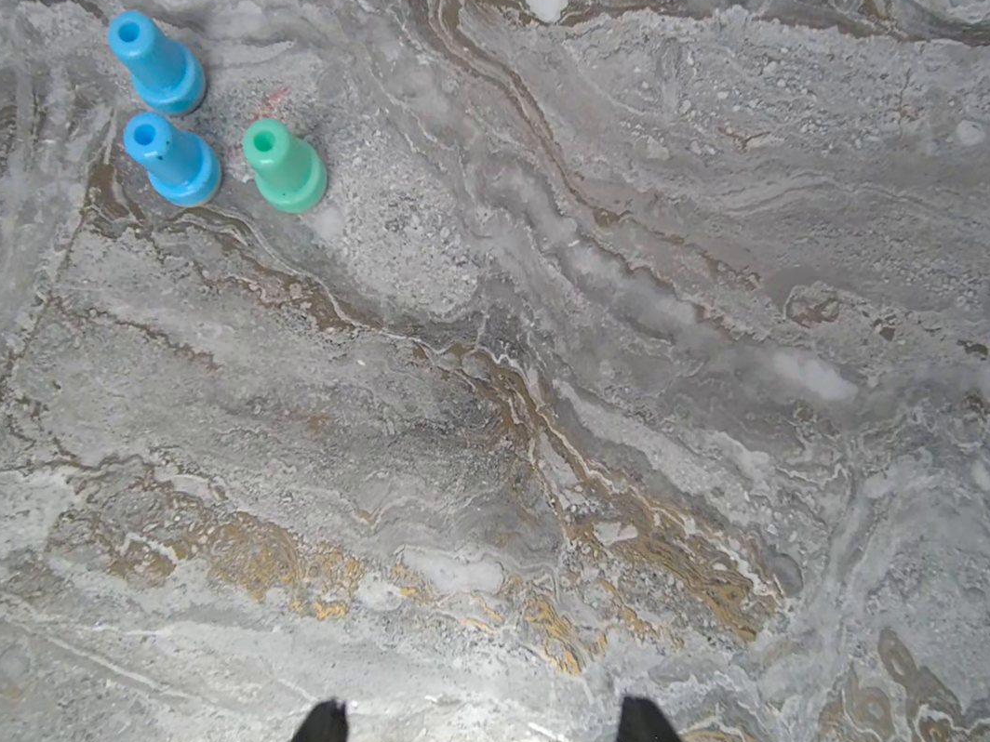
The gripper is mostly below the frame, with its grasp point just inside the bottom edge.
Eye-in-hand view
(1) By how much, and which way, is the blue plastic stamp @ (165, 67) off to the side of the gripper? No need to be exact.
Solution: 123 mm left
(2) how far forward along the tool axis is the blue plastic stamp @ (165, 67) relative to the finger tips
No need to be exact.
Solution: Approximately 195 mm
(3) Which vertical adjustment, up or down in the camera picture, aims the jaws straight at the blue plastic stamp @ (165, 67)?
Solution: Up
